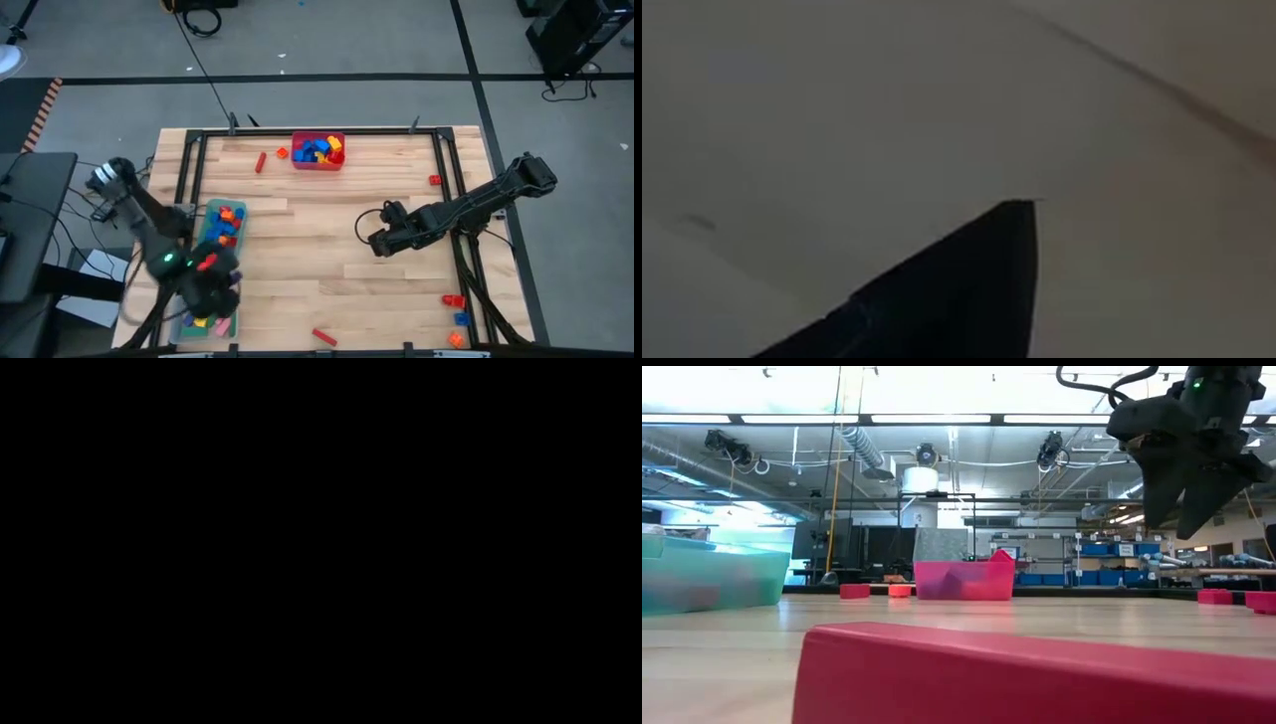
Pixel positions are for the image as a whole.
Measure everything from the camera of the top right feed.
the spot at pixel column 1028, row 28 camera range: 191 mm
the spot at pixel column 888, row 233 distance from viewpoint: 208 mm
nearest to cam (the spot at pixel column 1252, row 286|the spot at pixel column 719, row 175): the spot at pixel column 1252, row 286
